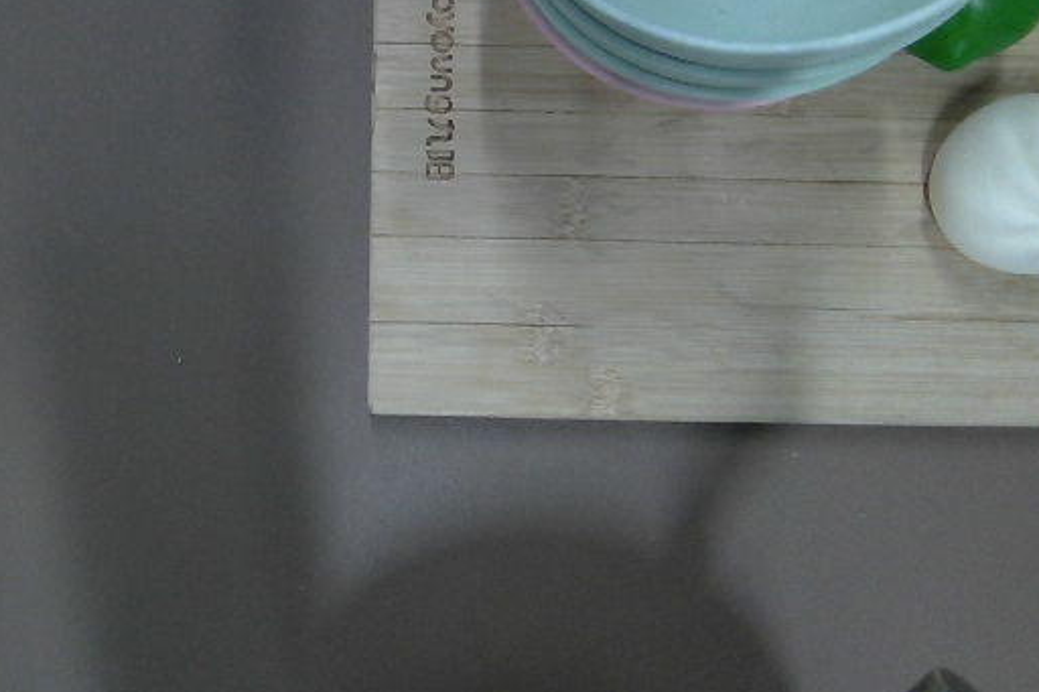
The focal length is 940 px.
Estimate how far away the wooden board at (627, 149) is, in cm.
33.4
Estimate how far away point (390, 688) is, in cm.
35.3
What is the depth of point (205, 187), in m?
0.34
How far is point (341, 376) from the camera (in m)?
0.35
